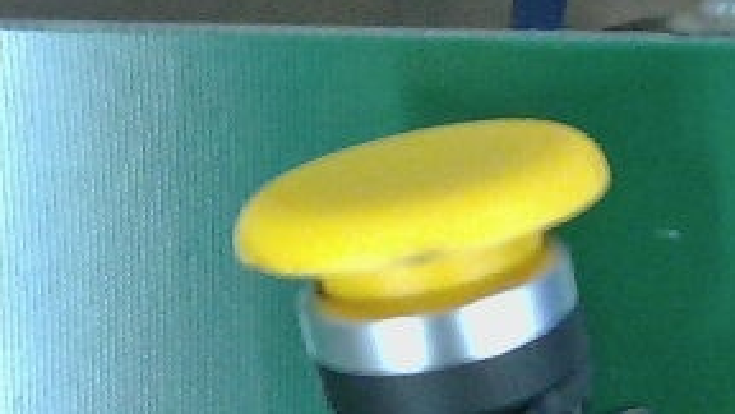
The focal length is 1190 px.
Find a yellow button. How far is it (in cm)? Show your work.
Location: (427, 215)
Endpoints: (235, 242), (604, 189)
Apparent size = sqrt((604 - 235)**2 + (242 - 189)**2) = 373 px
Physical size ~ 4.2 cm
Depth = focal length * physical size / apparent size = 1190 * 4.2 / 373 = 13.4 cm
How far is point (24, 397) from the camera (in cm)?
16.6
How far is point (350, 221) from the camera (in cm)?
12.5
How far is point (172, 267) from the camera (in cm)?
16.3
